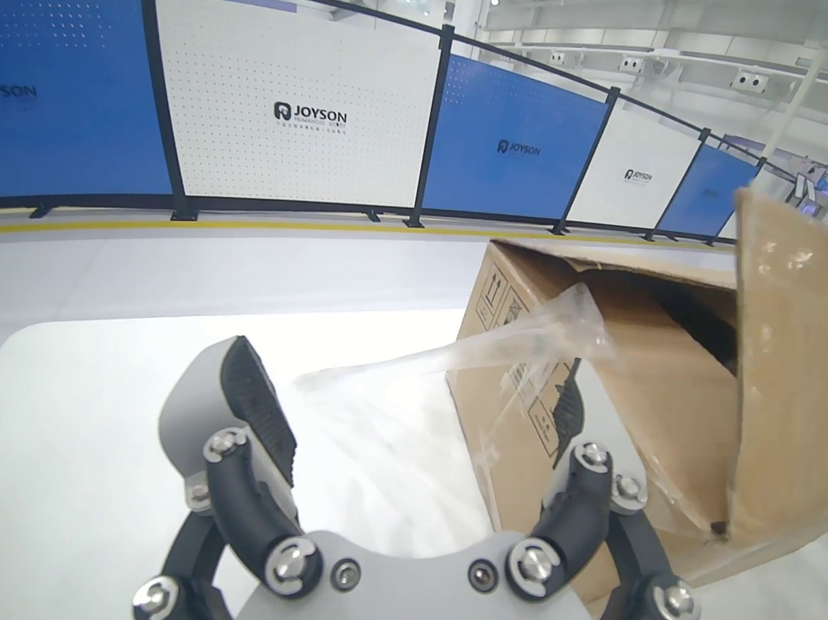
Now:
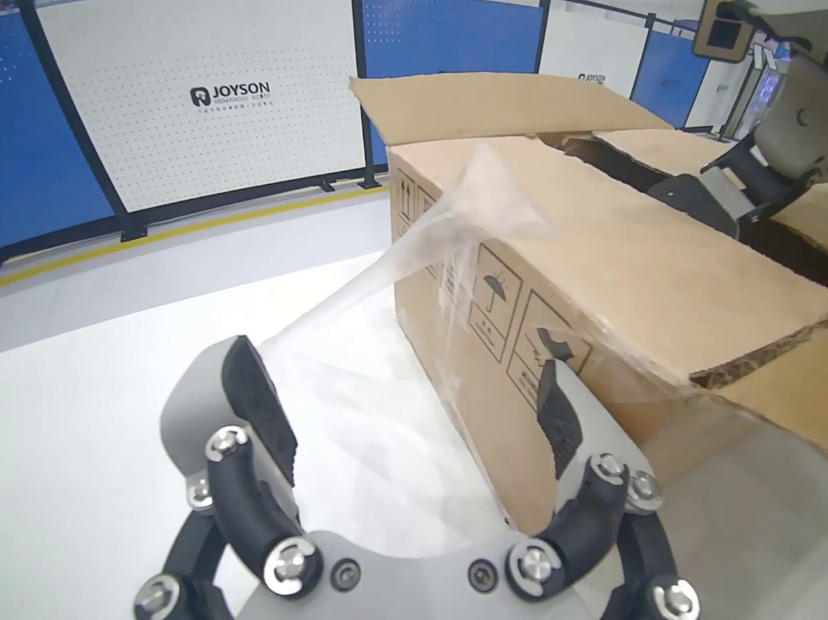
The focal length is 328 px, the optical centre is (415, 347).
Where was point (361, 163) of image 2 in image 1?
[411, 203]
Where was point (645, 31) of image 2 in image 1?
[697, 142]
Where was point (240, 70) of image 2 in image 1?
[325, 97]
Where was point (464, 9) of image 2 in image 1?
[537, 90]
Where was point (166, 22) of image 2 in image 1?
[270, 38]
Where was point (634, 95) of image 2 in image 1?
[675, 198]
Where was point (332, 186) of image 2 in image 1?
[379, 217]
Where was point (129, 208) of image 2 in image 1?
[187, 191]
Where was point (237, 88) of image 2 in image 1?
[317, 112]
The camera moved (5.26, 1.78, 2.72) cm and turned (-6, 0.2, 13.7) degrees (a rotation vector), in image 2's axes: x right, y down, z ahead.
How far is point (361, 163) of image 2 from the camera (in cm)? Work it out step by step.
Same point in image 1: (411, 203)
Lens distortion: small
Corrected for the turn = (411, 203) rotated by (6, -0.2, -13.7) degrees = (370, 166)
Shift in x = 370 - 361 = 9 px, too small to triangulate
Depth by eye: about 226.7 cm
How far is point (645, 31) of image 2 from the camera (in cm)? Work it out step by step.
Same point in image 1: (697, 142)
Lens distortion: too large to triangulate
Depth by eye: about 253.7 cm
